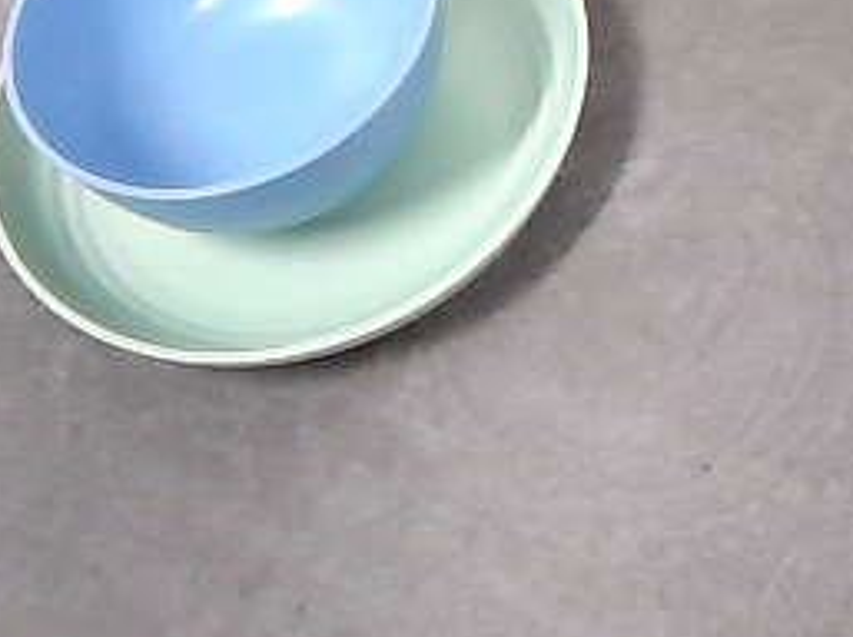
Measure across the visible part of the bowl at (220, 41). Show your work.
Physical size ≈ 13.3 cm
Opposite edges: (8, 34), (436, 34)
Size in pixels = 436 - 8 = 428 px
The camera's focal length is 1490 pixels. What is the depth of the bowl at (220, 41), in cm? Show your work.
Depth = focal length × physical size / size in pixels = 1490 × 13.3 / 428 = 46.3 cm
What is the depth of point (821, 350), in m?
0.427
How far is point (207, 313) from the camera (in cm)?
46.3
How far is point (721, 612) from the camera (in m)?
0.400
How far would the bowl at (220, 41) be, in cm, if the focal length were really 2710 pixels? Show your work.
Depth = focal length × physical size / size in pixels = 2710 × 13.3 / 428 = 84.2 cm
